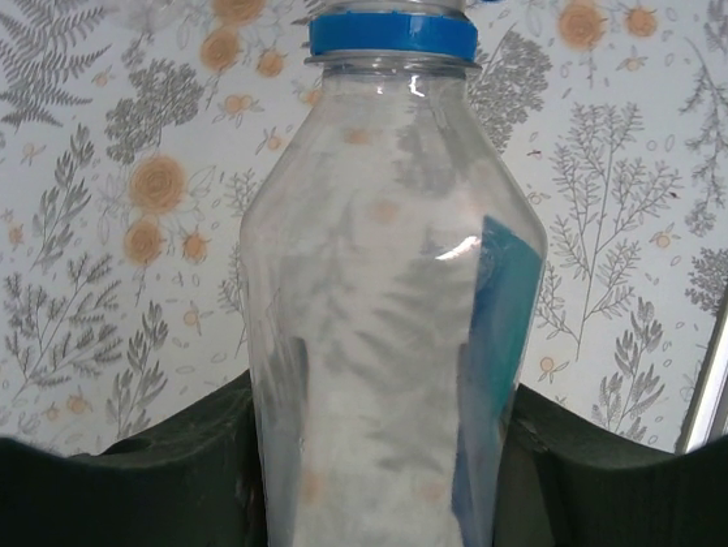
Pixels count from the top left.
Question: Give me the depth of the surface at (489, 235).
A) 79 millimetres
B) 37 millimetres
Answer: A) 79 millimetres

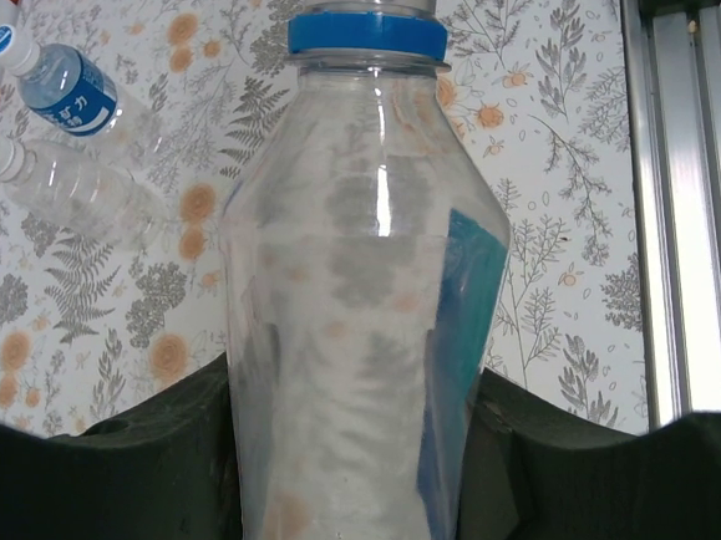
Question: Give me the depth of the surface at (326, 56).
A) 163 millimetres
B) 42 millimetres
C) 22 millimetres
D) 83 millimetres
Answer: D) 83 millimetres

